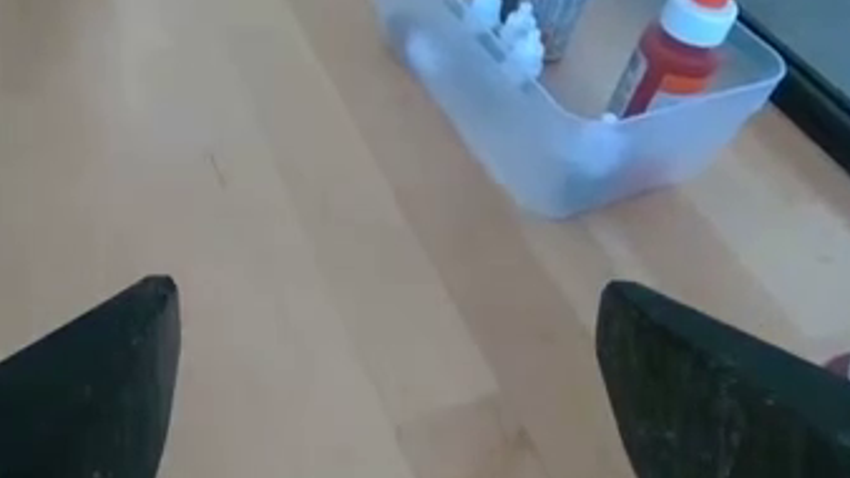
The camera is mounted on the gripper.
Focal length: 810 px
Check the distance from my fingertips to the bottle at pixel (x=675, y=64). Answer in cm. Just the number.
30

